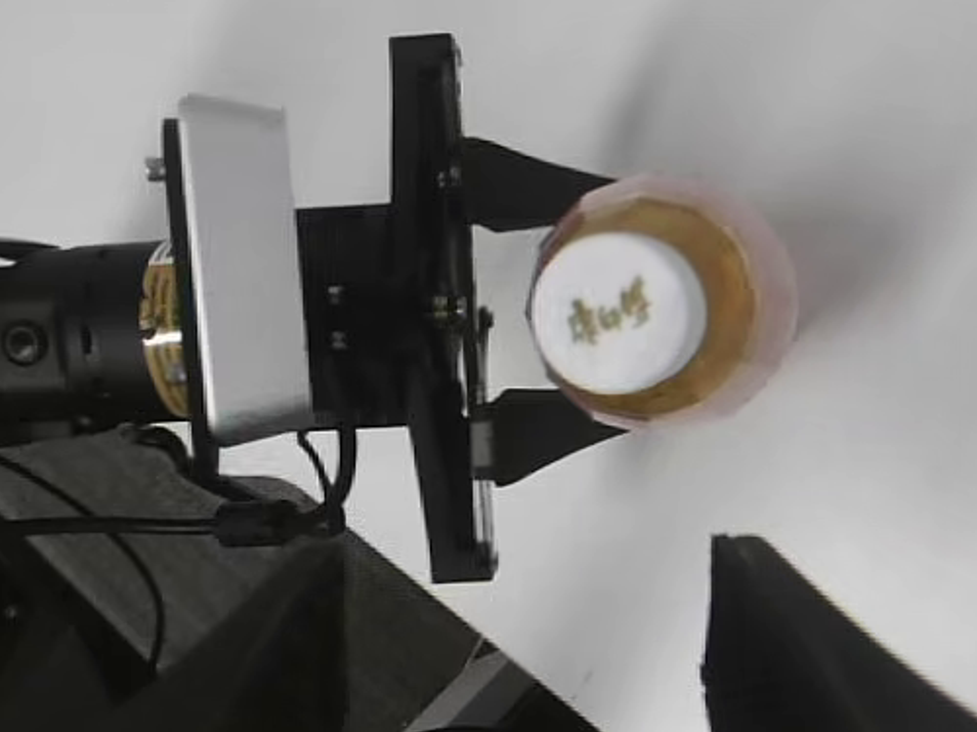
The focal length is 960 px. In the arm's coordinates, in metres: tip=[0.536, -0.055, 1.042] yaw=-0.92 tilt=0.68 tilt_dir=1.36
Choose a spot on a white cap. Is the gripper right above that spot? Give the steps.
White cap: at (620, 309)
Where the gripper would land: (846, 521)
Offset right in the image: about -0.012 m
Offset up in the image: about 0.050 m
Image right, in the arm's axes = (cos(yaw), sin(yaw)) = (cos(-0.92), sin(-0.92)) = (0.606, -0.796)
Image up, in the arm's axes = (-sin(yaw), cos(yaw)) = (0.796, 0.606)
Move = offset right * image right + offset up * image up = -0.012 * (0.606, -0.796) + 0.050 * (0.796, 0.606) = (0.033, 0.040) m
New position = tip + move = (0.536, -0.055) + (0.033, 0.040) = (0.569, -0.015) m
Distance to move = sqrt(0.033^2 + 0.040^2) = 0.052 m
Lined up (within 0.02 m)? 0.052 >= 0.02, so no
